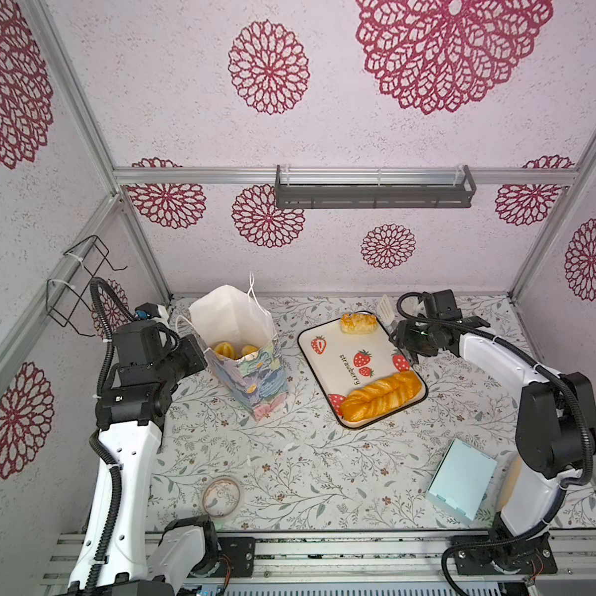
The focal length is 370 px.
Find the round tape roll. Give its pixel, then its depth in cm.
(221, 496), 83.8 cm
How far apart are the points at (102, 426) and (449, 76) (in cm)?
92.5
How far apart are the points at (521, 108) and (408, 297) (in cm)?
50.1
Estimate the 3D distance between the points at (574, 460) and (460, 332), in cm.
26.0
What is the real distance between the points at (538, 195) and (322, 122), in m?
0.622
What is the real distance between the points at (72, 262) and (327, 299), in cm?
71.2
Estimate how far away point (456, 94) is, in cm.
82.2
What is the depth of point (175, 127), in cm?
87.1
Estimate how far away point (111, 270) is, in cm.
89.2
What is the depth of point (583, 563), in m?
0.756
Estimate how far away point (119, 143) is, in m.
0.897
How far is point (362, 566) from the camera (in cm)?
75.2
